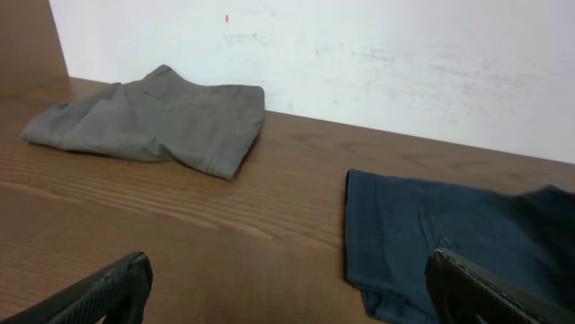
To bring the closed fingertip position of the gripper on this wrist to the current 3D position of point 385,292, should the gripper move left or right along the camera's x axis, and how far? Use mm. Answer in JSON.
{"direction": "right", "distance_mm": 92}

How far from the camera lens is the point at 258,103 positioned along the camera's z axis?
54.0 cm

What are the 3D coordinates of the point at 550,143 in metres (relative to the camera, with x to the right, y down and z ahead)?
(0.524, -0.039, 0.580)

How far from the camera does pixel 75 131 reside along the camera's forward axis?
393 mm

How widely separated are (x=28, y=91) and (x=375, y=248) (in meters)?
0.673

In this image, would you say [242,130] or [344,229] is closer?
[344,229]

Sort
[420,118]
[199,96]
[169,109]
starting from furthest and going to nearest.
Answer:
[420,118] > [199,96] > [169,109]

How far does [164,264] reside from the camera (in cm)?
27.7

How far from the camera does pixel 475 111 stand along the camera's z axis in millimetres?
565

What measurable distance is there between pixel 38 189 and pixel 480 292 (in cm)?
43.2

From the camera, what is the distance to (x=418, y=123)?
1.945ft

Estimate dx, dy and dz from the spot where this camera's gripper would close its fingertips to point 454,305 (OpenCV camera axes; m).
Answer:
(0.046, 0.005, -0.016)

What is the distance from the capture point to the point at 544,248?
1.128 ft

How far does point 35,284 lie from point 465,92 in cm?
67.1

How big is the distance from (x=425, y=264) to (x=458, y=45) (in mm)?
405

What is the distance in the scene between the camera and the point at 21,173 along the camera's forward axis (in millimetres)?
355

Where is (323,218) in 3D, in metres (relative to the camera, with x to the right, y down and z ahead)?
(0.043, 0.069, 0.363)

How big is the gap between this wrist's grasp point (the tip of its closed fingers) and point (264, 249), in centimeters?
22.2

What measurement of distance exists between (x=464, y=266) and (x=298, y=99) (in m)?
0.545

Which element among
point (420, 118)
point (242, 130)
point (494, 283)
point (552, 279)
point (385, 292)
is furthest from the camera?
point (420, 118)

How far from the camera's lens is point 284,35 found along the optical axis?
0.539 meters

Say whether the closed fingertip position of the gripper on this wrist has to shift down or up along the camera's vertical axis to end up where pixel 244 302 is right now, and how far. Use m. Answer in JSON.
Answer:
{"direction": "down", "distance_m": 0.089}

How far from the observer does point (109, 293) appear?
0.246 ft

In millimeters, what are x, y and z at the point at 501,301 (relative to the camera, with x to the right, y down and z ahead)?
(46, 30, 63)

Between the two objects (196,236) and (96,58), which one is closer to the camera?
(196,236)

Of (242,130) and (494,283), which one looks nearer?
(494,283)

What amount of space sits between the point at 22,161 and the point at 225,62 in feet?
1.173
